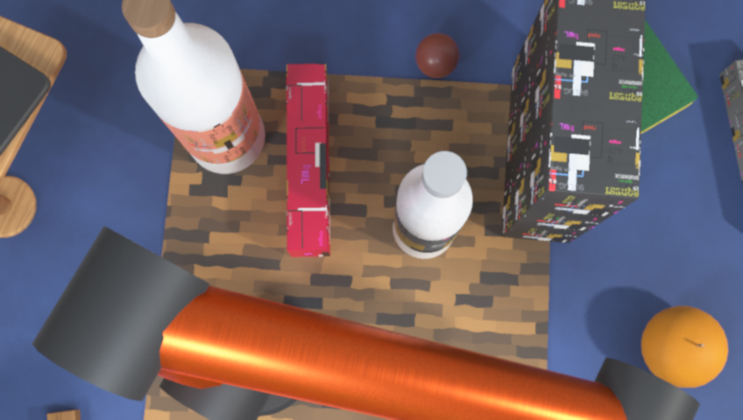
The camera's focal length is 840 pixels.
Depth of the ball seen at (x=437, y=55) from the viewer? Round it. around 80 centimetres
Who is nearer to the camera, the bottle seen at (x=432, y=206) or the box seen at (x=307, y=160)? the bottle
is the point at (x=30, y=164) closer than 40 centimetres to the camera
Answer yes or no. no
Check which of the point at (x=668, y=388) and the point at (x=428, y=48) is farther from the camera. the point at (x=428, y=48)
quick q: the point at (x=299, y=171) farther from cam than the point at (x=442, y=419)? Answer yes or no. yes
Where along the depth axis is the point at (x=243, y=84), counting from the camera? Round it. around 68 centimetres
